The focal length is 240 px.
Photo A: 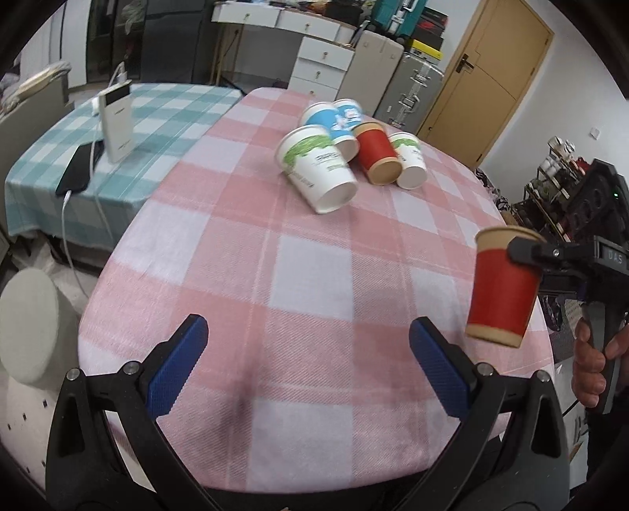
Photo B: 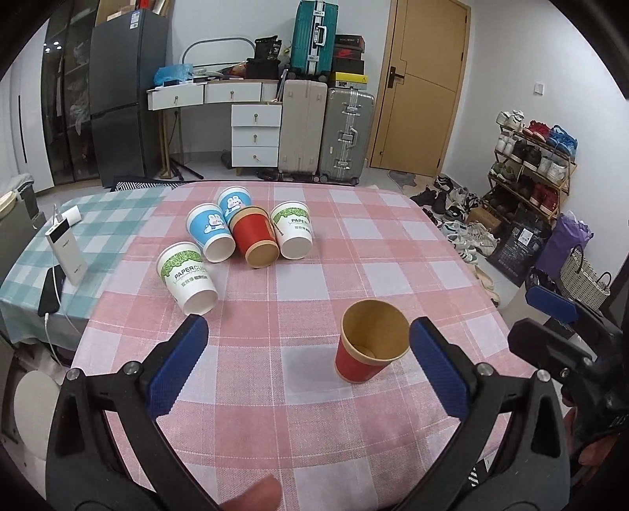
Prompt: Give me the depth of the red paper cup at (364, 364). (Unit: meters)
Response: 0.220

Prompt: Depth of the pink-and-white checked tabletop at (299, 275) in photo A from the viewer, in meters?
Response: 0.225

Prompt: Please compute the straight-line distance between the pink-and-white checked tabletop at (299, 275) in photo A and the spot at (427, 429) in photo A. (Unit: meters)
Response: 0.196

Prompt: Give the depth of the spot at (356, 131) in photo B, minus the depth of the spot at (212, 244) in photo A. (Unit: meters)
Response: 1.607

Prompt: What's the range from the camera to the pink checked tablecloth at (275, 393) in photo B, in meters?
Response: 0.245

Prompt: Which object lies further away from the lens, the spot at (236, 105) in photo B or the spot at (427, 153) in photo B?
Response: spot at (427, 153) in photo B

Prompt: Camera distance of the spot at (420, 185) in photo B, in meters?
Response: 2.635

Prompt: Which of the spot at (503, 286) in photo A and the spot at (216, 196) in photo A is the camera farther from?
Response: spot at (216, 196) in photo A

